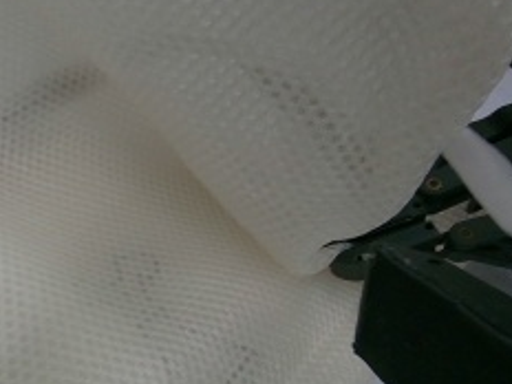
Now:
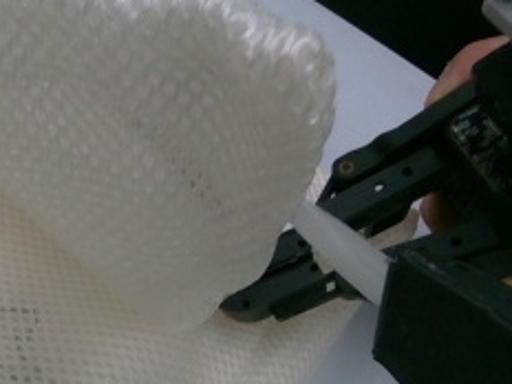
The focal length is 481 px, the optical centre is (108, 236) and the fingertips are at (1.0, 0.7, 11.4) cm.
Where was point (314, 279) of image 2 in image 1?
[430, 236]
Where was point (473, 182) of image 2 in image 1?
out of view
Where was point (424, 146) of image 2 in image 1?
out of view
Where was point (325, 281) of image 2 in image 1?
[436, 242]
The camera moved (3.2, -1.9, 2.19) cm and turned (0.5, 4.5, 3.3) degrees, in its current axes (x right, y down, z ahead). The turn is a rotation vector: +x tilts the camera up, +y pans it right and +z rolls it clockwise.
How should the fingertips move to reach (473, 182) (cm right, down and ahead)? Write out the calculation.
In image 1: out of view, so can't triangulate
Estimated depth ~ 15.5 cm
Right of the camera ~ 11.9 cm
Down from the camera ~ -1.8 cm
From the fingertips = (right, down, depth) - fingertips = (11.9, -1.8, 15.5) - (1.0, 0.7, 11.4) = (10.9, -2.5, 4.1) cm
Between the fingers? no
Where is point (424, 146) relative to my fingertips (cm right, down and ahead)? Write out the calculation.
In image 1: out of view, so can't triangulate
Estimated depth ~ 16.8 cm
Right of the camera ~ 11.2 cm
Down from the camera ~ -3.2 cm
From the fingertips = (right, down, depth) - fingertips = (11.2, -3.2, 16.8) - (1.0, 0.7, 11.4) = (10.2, -3.9, 5.4) cm
Between the fingers? no
